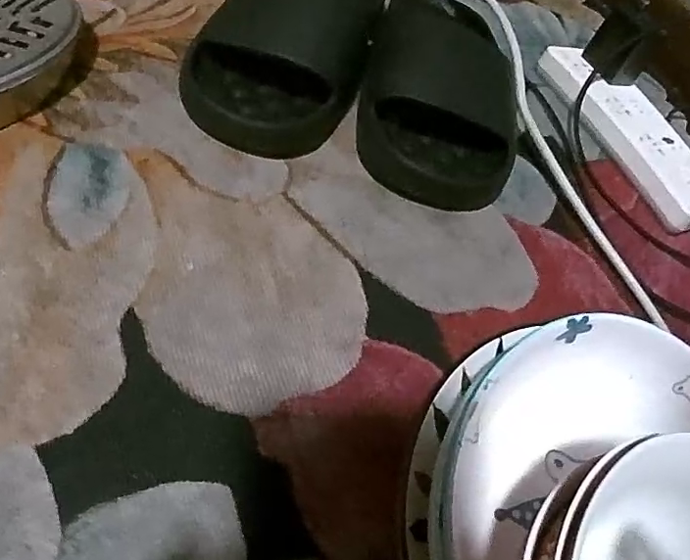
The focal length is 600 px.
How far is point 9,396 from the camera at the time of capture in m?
0.219

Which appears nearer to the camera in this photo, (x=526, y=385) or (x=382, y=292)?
(x=526, y=385)

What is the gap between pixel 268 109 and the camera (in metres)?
0.340

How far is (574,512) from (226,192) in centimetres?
22.5

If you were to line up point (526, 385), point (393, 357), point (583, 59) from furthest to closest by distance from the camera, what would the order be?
point (583, 59)
point (393, 357)
point (526, 385)

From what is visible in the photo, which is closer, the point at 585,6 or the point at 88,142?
the point at 88,142

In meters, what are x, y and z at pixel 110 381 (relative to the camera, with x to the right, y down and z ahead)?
(-0.097, 0.039, 0.235)

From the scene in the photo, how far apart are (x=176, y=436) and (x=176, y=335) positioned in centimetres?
4.6

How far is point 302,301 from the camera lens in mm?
282

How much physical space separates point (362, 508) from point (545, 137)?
0.306m

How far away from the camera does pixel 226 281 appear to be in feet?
0.909

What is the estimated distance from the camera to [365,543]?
0.743 ft

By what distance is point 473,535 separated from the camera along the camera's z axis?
0.202 metres

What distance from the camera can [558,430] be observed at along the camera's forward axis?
246mm

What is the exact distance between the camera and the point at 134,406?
0.761 ft

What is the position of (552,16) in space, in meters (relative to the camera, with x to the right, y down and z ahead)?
(0.206, -0.279, 0.551)

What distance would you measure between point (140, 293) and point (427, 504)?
0.154 m

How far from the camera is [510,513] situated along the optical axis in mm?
221

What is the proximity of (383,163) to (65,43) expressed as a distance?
0.630 ft

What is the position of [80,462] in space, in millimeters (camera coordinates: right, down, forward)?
(-104, 68, 213)

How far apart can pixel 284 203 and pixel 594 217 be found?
211 mm

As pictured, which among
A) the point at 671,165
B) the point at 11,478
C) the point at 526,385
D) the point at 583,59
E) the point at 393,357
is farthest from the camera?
the point at 583,59

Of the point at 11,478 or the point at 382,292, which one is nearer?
the point at 11,478
